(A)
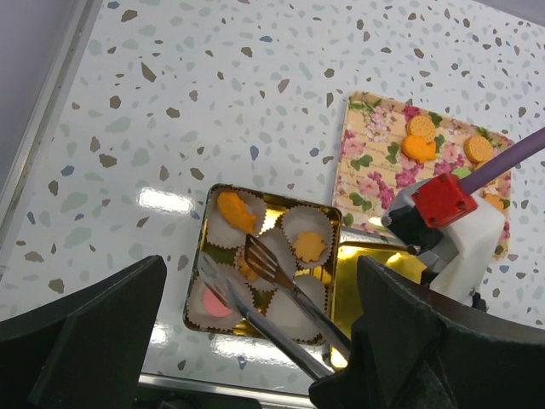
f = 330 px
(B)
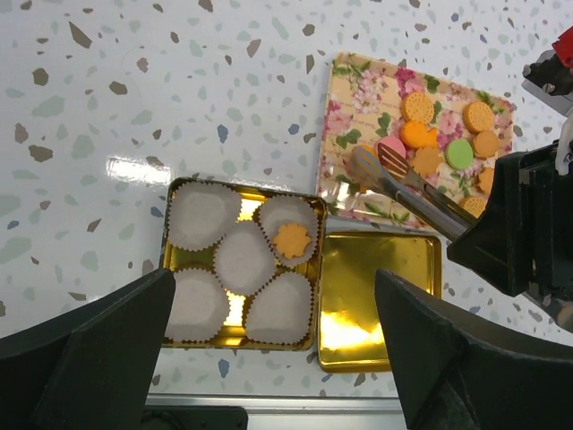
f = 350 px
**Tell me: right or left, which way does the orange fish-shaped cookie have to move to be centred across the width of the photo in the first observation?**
left

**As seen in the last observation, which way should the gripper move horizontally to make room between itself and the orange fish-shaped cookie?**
left

